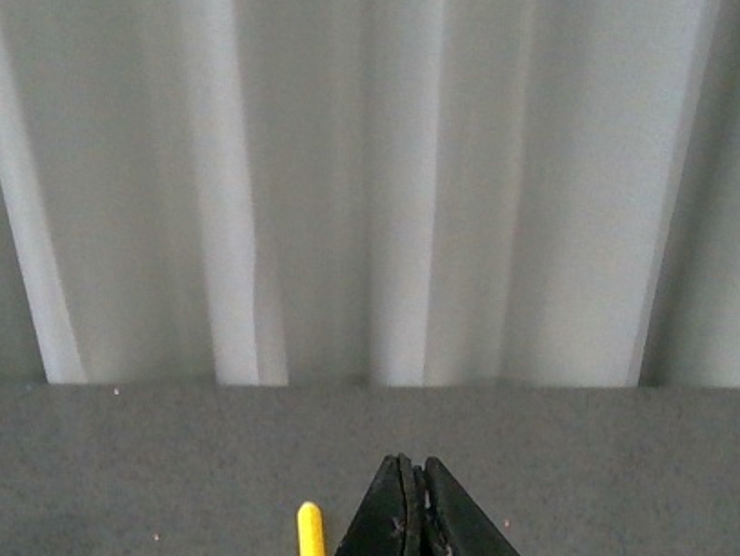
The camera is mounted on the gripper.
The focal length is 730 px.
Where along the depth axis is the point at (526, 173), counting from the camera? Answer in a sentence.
It's 23 in away.
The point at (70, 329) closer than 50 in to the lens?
Yes
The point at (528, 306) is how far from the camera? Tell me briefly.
Somewhere near 25 in.
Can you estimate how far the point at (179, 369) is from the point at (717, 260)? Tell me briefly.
Looks like 19 in.
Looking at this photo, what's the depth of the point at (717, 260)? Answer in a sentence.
I'd estimate 24 in.
